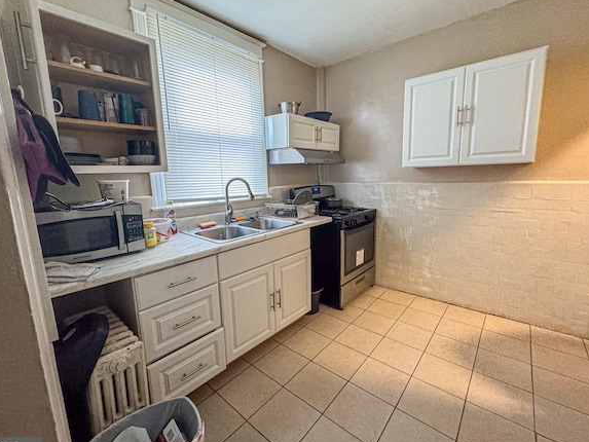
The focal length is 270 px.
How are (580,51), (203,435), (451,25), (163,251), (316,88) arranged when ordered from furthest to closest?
(316,88), (451,25), (580,51), (163,251), (203,435)

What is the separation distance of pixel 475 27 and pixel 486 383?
2.68 m

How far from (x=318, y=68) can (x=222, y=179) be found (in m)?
1.90

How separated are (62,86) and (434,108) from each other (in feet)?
8.55

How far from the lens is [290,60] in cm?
284

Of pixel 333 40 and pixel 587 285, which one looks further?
pixel 333 40

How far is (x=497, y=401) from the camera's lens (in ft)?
5.05

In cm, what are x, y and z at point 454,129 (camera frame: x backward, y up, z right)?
(-216, 75, 130)

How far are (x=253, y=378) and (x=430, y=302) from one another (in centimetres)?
189

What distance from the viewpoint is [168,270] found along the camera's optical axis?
1351 millimetres

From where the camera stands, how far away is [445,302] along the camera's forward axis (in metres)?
2.66

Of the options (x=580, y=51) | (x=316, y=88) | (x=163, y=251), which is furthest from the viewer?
(x=316, y=88)

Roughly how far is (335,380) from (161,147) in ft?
6.04

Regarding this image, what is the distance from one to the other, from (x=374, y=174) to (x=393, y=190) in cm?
28

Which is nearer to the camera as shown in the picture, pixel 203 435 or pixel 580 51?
pixel 203 435

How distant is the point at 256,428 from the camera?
1.40 m

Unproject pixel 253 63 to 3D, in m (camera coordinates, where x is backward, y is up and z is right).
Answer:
(-2.49, 1.50, -0.39)

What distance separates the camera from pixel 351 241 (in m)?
2.54

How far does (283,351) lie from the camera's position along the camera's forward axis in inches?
79.0

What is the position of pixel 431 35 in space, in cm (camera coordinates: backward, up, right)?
(-241, 169, 124)

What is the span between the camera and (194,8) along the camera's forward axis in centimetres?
201

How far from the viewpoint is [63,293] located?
1031mm
